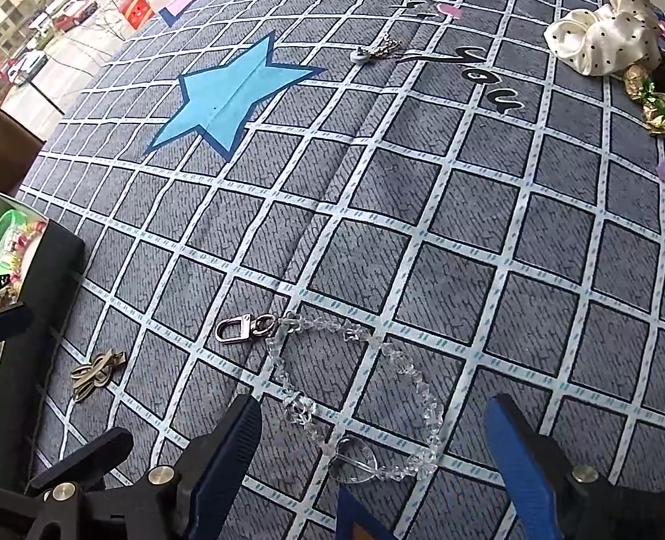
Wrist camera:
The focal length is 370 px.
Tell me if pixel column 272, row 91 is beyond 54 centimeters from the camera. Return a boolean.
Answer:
false
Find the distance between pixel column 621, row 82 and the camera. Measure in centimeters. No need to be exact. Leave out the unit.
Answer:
17
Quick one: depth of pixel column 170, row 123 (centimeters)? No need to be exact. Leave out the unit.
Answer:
24
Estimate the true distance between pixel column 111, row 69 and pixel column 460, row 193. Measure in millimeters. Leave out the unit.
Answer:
410
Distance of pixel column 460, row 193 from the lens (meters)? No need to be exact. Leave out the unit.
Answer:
0.16
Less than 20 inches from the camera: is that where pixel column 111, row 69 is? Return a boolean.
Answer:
true
